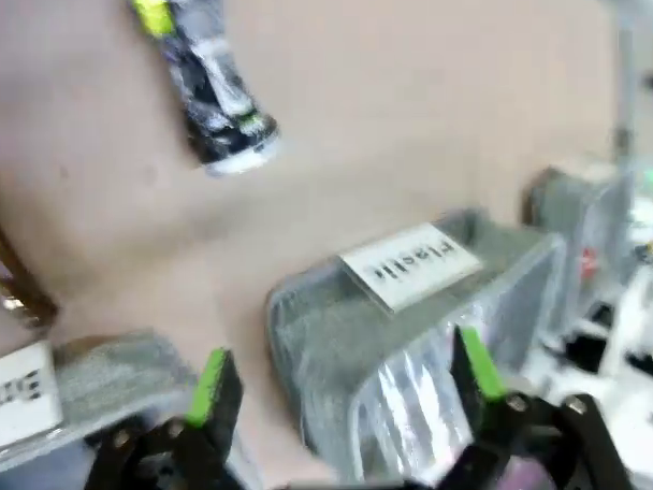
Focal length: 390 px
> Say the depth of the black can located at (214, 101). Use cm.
20 centimeters
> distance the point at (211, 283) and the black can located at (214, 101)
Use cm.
13 centimeters
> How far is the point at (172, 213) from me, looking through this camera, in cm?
25 centimeters
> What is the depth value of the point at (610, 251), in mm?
611 millimeters
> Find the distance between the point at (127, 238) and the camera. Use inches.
9 inches
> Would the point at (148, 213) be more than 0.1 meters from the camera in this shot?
Yes
